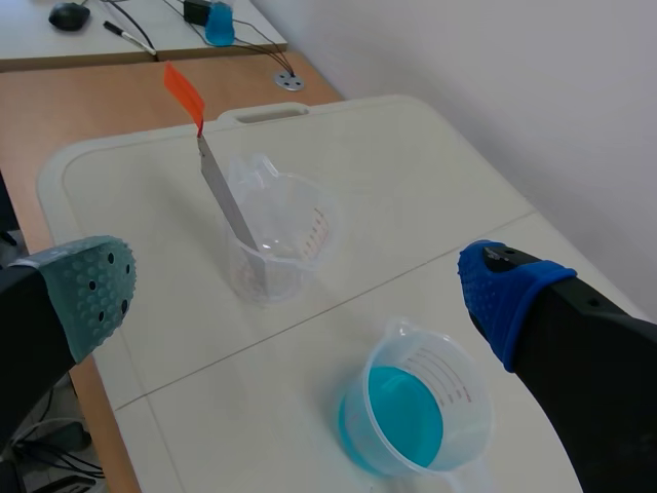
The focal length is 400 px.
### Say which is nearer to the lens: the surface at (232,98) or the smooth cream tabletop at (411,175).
The smooth cream tabletop at (411,175)

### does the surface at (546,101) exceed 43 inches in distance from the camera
No

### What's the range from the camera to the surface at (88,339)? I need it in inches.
3.7 inches

